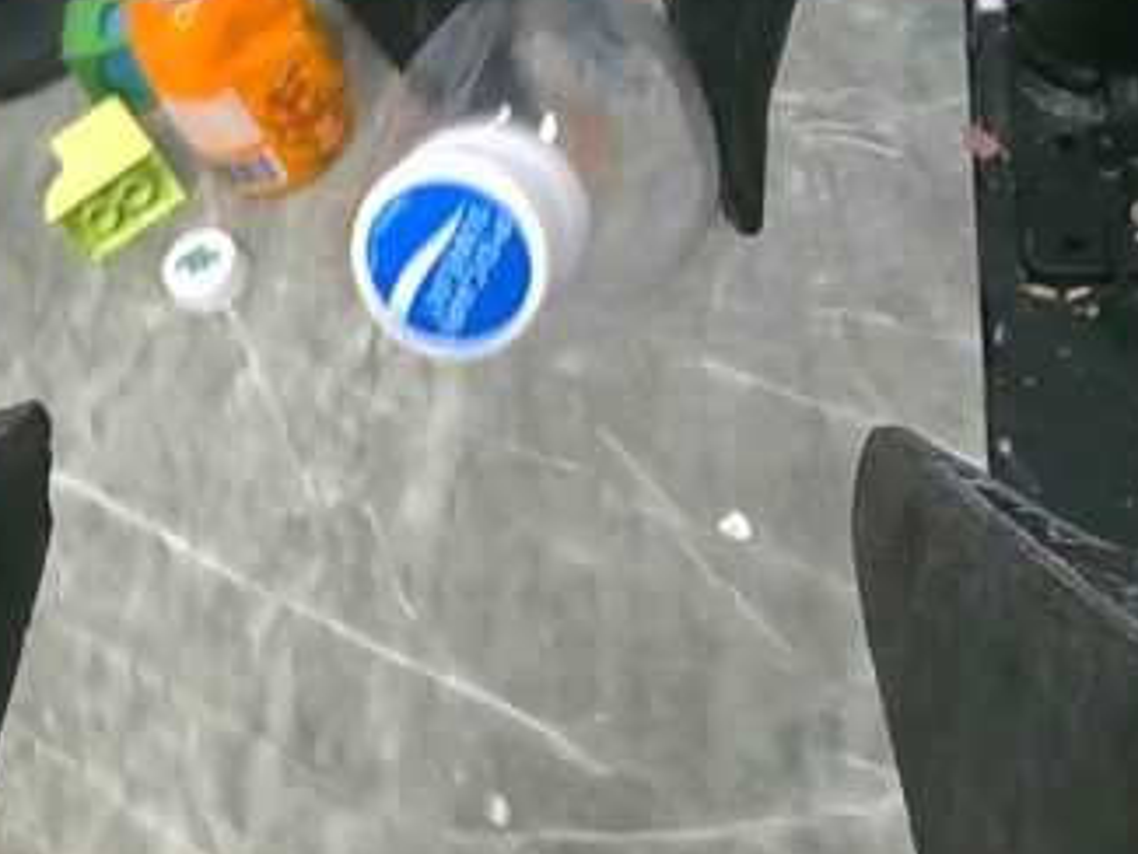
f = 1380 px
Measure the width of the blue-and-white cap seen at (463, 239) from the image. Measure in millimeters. 36
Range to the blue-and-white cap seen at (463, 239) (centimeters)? 19.1
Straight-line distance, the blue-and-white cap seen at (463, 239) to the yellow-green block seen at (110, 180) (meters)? 0.358
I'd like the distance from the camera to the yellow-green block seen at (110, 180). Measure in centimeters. 51.7
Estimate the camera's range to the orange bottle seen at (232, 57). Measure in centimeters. 47.7
